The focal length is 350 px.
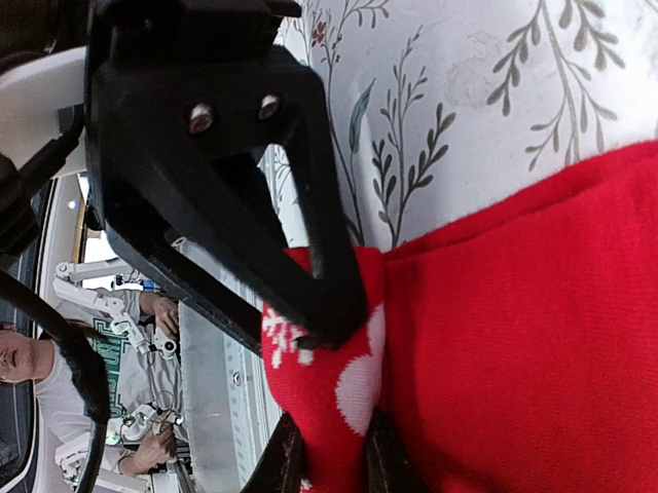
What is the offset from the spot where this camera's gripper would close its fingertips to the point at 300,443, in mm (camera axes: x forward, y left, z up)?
(-16, 9, 3)

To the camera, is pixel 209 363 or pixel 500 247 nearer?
pixel 500 247

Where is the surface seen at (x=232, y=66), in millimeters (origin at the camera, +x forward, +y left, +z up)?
(85, 27, 49)

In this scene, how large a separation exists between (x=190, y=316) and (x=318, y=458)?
0.431 meters

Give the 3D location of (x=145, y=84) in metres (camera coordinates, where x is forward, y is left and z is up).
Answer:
(0.065, 0.042, 0.036)

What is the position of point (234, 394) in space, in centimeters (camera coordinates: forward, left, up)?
(24.1, 7.2, -11.3)

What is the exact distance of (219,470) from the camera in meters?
0.303

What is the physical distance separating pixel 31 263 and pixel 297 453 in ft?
9.689

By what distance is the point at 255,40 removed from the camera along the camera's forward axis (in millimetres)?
93

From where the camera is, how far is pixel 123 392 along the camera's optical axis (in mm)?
924

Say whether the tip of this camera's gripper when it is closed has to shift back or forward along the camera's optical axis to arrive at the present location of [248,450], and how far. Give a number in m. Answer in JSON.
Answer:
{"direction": "forward", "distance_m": 0.120}

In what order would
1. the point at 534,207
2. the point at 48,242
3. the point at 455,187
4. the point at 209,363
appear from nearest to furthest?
the point at 534,207
the point at 455,187
the point at 209,363
the point at 48,242

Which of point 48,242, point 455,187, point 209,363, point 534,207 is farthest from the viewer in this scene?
point 48,242

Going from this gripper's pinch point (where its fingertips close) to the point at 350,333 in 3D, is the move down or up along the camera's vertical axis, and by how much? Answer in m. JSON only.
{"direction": "up", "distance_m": 0.030}

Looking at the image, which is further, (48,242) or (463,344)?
(48,242)

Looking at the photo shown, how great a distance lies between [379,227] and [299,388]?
56mm

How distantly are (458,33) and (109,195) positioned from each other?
0.375 ft

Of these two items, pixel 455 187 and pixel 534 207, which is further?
pixel 455 187

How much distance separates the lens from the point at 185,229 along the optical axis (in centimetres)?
7.6

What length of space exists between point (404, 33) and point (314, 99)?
0.041 m

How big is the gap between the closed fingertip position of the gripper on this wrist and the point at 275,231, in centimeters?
7.0

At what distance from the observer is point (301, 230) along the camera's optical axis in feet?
0.529

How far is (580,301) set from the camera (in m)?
0.051

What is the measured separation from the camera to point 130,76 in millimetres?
65

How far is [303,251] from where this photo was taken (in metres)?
0.098

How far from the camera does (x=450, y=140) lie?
86 millimetres

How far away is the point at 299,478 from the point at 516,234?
0.074 metres
